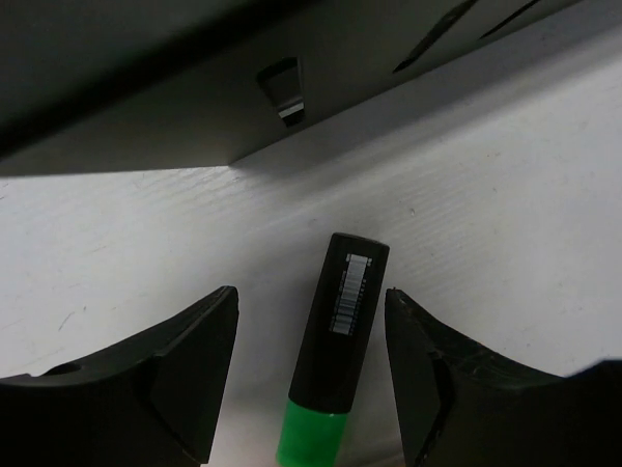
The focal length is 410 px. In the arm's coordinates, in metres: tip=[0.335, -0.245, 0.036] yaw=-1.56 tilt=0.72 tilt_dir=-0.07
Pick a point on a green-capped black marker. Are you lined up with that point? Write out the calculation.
Green-capped black marker: at (337, 341)
Going straight down, the gripper lands at: (308, 282)
Gap right in the picture ~ 0.012 m
Gap up in the picture ~ -0.022 m
Picture right, in the arm's axes = (cos(yaw), sin(yaw)) = (cos(-1.56), sin(-1.56)) = (0.011, -1.000)
Picture up, in the arm's axes = (-sin(yaw), cos(yaw)) = (1.000, 0.011)
Move = gap right * picture right + gap up * picture up = 0.012 * (0.011, -1.000) + (-0.022) * (1.000, 0.011) = (-0.022, -0.012) m
New position = tip + move = (0.335, -0.245) + (-0.022, -0.012) = (0.313, -0.257) m
Distance to move = sqrt((-0.022)**2 + (-0.012)**2) = 0.025 m
Lined up (within 0.02 m)? 0.025 >= 0.02, so no
